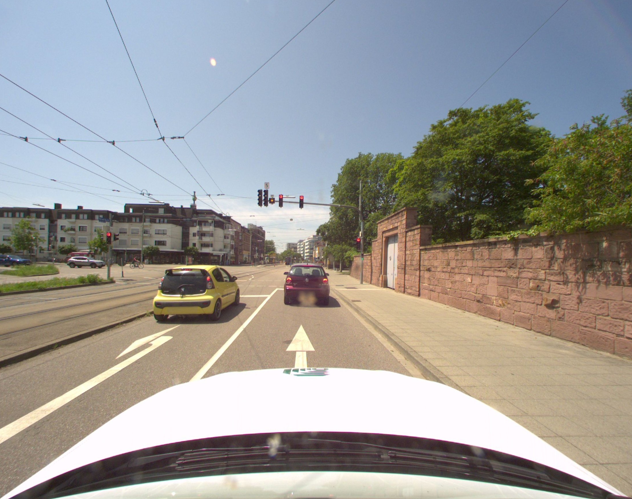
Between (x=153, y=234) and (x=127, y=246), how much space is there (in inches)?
268

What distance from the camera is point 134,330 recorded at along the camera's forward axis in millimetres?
5928

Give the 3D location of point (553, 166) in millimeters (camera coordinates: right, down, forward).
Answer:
(3766, -1295, 4724)

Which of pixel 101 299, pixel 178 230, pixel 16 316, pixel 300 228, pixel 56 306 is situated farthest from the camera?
pixel 178 230

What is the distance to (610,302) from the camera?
14.5 ft

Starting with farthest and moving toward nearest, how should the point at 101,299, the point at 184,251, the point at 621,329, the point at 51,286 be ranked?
1. the point at 184,251
2. the point at 51,286
3. the point at 101,299
4. the point at 621,329

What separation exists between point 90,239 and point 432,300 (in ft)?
258

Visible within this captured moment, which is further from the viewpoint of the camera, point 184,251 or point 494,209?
point 184,251

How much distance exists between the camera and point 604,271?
4521mm

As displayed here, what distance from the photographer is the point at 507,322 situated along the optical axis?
20.9 ft

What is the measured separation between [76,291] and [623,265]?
17.3 metres

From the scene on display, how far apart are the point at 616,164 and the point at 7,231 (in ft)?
320

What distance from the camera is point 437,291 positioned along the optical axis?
386 inches

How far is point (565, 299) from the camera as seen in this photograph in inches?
202

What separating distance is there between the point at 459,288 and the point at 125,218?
7937 cm

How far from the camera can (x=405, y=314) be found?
7.46 meters

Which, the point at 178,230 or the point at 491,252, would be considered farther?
the point at 178,230

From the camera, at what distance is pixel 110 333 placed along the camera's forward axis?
5.70 meters

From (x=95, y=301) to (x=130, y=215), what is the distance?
69.7m

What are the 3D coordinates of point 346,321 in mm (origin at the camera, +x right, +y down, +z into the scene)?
(754, 1827, 7094)

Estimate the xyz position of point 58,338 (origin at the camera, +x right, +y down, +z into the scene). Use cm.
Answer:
(-482, 164, 489)

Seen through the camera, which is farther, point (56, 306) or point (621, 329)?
point (56, 306)

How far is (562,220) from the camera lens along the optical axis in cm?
504
